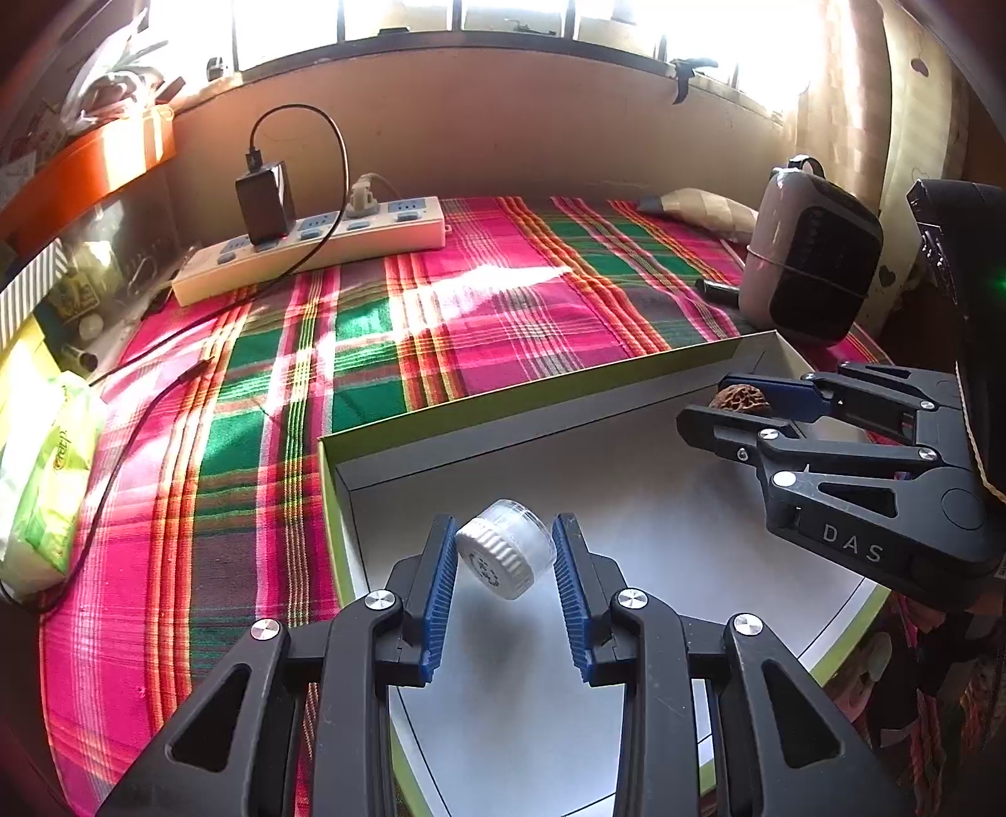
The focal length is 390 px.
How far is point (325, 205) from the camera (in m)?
0.387
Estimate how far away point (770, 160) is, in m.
0.416
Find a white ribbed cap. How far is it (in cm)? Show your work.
Position in the image: (508, 548)
Edge pixels: (478, 515), (535, 578)
Size in pixels = sqrt((535 - 478)^2 + (578 - 515)^2) = 85 px
Physical size ≈ 2.4 cm
Distance from the camera = focal length * physical size / size in pixels = 390 * 2.4 / 85 = 11.0 cm
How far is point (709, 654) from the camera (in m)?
0.061
